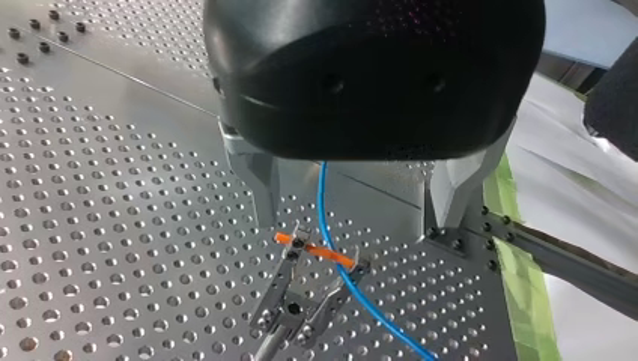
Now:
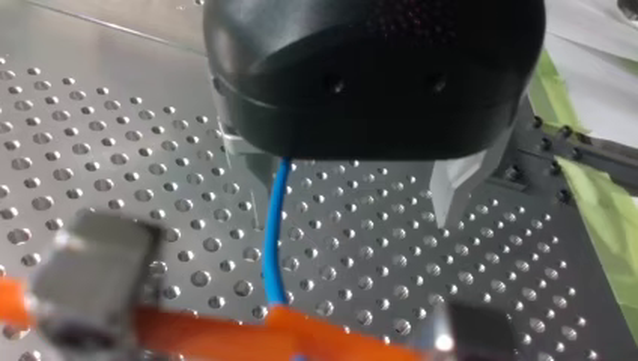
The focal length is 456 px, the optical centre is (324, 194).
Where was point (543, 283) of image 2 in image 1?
[463, 319]
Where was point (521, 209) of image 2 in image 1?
[459, 269]
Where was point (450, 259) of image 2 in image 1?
[403, 293]
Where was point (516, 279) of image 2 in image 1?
[445, 313]
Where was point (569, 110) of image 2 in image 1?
[513, 205]
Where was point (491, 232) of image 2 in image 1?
[434, 281]
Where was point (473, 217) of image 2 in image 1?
[424, 269]
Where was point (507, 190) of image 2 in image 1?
[451, 255]
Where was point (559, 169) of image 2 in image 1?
[493, 245]
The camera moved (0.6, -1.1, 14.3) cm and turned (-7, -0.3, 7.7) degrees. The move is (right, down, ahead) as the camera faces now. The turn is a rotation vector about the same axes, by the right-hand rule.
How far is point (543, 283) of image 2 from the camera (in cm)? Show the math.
Same point in image 1: (463, 319)
Lens distortion: small
With the camera's turn undone = (463, 319) rotated by (7, 0.3, -7.7) degrees = (474, 242)
Shift in x = 474 - 543 = -69 px
Pixels from centre = 474 - 324 = 150 px
Depth = (focal length × move right - pixels from centre × move ahead) / shift = (456 × 0.6 - 150 × 14.3) / (-69) = (273.6 - 2145) / (-69) = -1871.4 / (-69) = 27.1 cm
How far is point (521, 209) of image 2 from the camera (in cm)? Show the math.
Same point in image 1: (459, 269)
Lens distortion: small
With the camera's turn undone = (459, 269) rotated by (7, 0.3, -7.7) degrees = (465, 194)
Shift in x = 465 - 521 = -56 px
Pixels from centre = 465 - 324 = 141 px
Depth = (focal length × move right - pixels from centre × move ahead) / shift = (456 × 0.6 - 141 × 14.3) / (-56) = (273.6 - 2016.3) / (-56) = -1742.7 / (-56) = 31.1 cm
